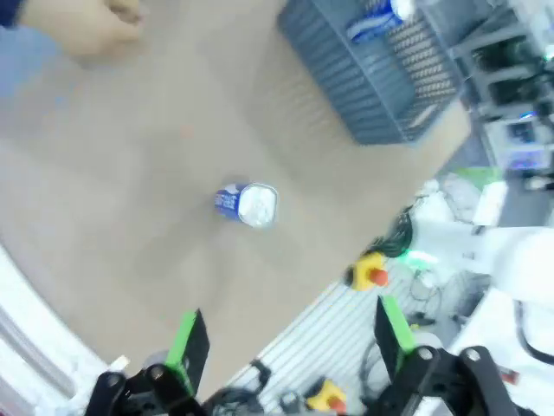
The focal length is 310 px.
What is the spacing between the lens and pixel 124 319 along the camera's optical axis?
1.385 feet

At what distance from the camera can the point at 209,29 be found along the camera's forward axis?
0.427 metres

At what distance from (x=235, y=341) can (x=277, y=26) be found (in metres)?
0.548

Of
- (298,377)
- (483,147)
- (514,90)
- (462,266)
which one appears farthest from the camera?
(483,147)

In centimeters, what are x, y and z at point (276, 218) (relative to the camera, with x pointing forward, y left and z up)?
(51.0, 1.1, 0.9)

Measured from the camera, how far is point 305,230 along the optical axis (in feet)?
1.753

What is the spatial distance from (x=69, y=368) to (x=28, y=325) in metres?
0.095

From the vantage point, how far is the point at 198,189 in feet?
1.490

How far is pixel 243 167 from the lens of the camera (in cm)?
47.8

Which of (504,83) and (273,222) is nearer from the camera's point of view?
(273,222)

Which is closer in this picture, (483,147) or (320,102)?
(320,102)

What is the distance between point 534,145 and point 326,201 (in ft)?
9.008

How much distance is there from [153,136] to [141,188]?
0.078 m

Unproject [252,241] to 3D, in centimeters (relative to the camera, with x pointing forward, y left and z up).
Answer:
(49.7, 5.0, -2.8)

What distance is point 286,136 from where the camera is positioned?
0.501 metres

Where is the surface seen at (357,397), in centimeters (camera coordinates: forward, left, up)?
(81.3, -21.7, -51.1)

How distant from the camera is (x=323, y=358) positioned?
74.7 cm

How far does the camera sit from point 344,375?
0.783 m

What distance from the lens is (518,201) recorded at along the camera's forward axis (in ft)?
8.428

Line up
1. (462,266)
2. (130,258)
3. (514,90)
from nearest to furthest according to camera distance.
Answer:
(130,258) < (462,266) < (514,90)

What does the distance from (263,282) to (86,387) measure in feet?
1.163

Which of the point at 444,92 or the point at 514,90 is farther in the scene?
the point at 514,90

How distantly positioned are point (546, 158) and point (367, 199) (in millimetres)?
2781
